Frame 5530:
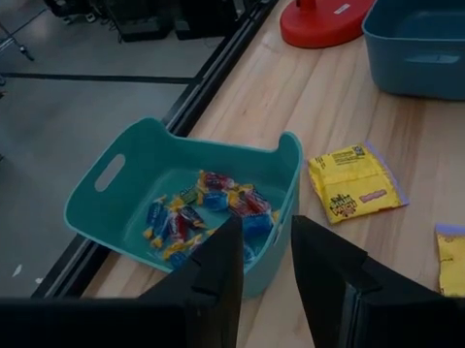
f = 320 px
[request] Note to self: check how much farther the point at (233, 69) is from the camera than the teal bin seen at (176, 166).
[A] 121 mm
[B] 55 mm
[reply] [A] 121 mm
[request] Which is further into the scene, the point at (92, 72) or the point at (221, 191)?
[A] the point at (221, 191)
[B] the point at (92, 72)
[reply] [B] the point at (92, 72)
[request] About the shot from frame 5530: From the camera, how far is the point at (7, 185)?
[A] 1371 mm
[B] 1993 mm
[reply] [B] 1993 mm
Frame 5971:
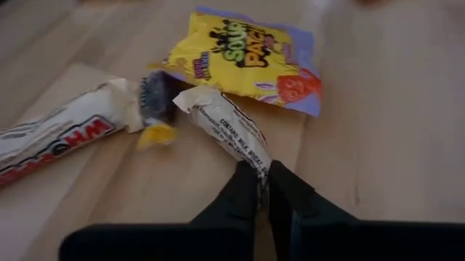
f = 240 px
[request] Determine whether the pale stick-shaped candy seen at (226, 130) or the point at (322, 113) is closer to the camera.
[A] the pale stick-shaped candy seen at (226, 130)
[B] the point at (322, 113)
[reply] [A] the pale stick-shaped candy seen at (226, 130)
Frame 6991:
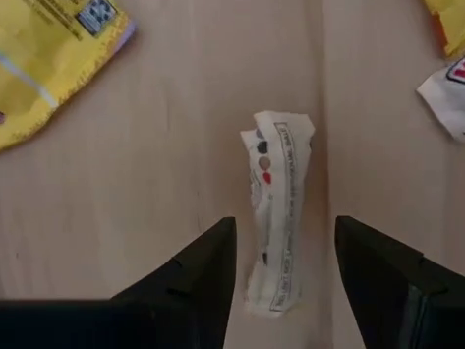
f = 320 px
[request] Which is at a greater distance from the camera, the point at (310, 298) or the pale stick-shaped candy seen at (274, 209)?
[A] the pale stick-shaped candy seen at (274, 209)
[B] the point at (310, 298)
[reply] [B] the point at (310, 298)
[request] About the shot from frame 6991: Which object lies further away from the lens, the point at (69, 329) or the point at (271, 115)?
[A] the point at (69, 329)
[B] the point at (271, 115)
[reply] [B] the point at (271, 115)
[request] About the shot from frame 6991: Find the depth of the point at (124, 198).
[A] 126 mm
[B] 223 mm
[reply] [A] 126 mm
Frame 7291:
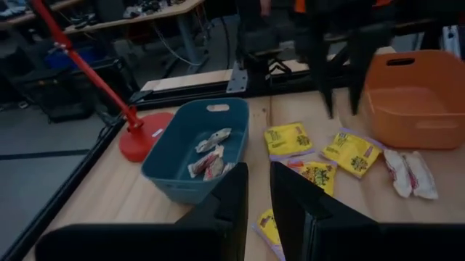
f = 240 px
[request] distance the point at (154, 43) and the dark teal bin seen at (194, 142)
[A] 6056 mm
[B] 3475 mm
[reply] [B] 3475 mm
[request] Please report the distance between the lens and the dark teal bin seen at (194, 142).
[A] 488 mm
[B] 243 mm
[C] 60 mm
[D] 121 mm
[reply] [A] 488 mm
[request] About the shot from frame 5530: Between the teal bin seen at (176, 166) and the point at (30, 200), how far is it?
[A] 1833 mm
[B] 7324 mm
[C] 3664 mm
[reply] [A] 1833 mm
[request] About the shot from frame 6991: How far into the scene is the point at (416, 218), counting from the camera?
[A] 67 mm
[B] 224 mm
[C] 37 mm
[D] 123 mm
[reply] [D] 123 mm
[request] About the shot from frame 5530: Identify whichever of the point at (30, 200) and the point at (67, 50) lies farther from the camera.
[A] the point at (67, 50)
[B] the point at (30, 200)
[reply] [A] the point at (67, 50)
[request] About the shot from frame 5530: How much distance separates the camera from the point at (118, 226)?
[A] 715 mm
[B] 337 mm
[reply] [B] 337 mm
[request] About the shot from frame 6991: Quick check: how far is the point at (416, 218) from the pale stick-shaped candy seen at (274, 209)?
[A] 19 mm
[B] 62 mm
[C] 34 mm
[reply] [B] 62 mm
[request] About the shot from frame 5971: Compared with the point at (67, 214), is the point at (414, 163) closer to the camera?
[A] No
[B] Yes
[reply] [A] No
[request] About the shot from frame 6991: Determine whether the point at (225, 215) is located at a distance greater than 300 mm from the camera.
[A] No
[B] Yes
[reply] [A] No
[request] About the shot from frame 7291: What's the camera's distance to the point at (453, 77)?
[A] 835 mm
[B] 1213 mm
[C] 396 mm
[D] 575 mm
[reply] [C] 396 mm
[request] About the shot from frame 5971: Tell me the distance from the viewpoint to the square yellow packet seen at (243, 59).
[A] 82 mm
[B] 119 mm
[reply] [B] 119 mm
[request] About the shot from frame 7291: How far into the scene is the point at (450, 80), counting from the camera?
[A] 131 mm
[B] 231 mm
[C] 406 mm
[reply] [C] 406 mm
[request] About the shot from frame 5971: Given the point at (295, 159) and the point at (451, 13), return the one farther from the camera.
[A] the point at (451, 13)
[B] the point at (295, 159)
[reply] [A] the point at (451, 13)
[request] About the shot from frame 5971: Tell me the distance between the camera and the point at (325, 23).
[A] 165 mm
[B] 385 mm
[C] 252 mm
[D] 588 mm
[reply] [A] 165 mm
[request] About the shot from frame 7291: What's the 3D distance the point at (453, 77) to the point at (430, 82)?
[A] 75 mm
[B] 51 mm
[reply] [B] 51 mm
